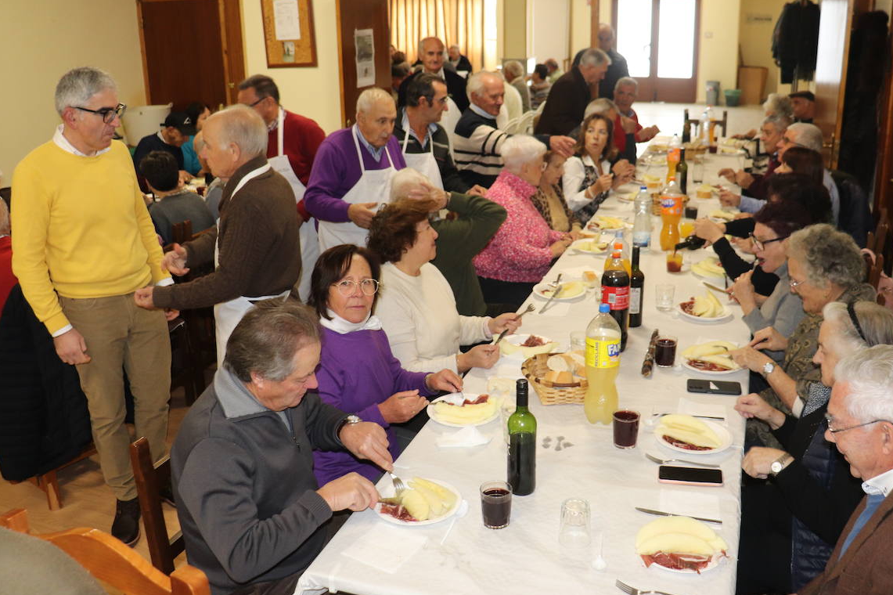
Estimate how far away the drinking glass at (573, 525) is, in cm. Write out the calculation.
Edges: (576, 498), (574, 545)
Actual size parallel to the image plane ≈ 11.1 cm
Size in the image = √((576 − 574)² + (545 − 498)²) = 47 px
Focal length ≈ 830 px
Distance from the camera = focal length × actual size ÷ size in the image = 830 × 11.1 ÷ 47 = 196.0 cm
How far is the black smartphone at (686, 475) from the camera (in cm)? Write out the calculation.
Edges: (658, 473), (723, 478)
Actual size parallel to the image plane ≈ 17.4 cm
Size in the image = √((723 − 658)² + (478 − 473)²) = 65 px
Distance from the camera = focal length × actual size ÷ size in the image = 830 × 17.4 ÷ 65 = 222.2 cm
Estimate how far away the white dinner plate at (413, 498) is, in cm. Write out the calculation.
Edges: (380, 494), (461, 502)
Actual size parallel to the image plane ≈ 19.9 cm
Size in the image = √((461 − 380)² + (502 − 494)²) = 81 px
Distance from the camera = focal length × actual size ÷ size in the image = 830 × 19.9 ÷ 81 = 203.9 cm
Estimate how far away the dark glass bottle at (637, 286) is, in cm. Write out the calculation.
Edges: (639, 247), (635, 327)
Actual size parallel to the image plane ≈ 32.5 cm
Size in the image = √((639 − 635)² + (327 − 247)²) = 80 px
Distance from the camera = focal length × actual size ÷ size in the image = 830 × 32.5 ÷ 80 = 337.2 cm
